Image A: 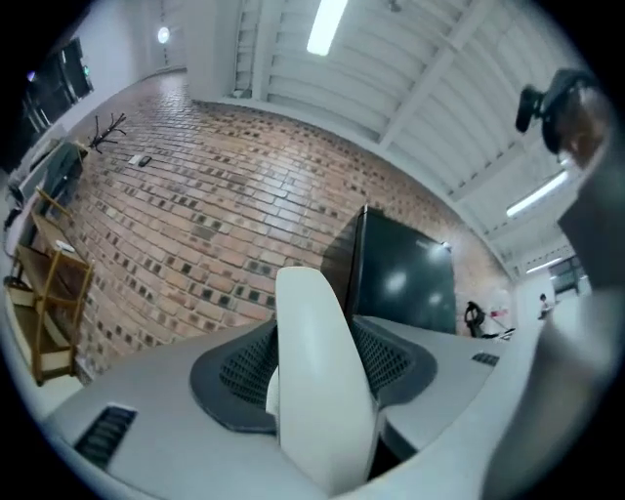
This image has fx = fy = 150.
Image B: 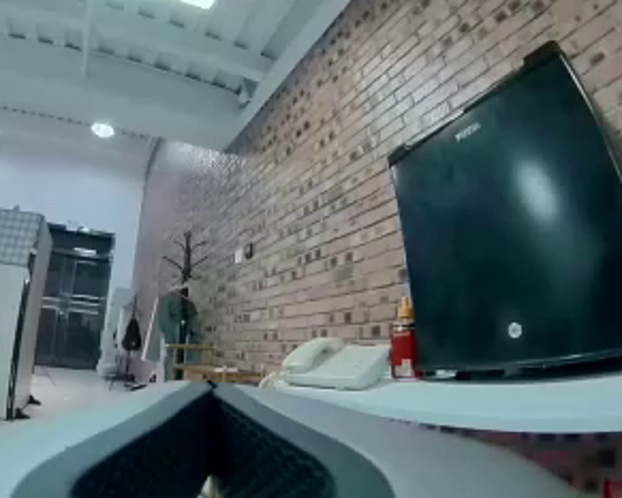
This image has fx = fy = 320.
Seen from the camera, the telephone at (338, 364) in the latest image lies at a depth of 643 mm.
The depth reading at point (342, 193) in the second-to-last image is 949 mm.
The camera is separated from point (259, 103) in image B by 2229 mm.
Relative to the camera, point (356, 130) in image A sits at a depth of 1496 mm.
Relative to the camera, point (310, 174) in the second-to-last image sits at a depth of 929 mm.
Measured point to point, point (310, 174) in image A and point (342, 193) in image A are 254 mm apart.
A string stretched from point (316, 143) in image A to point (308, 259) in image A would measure 1022 mm.
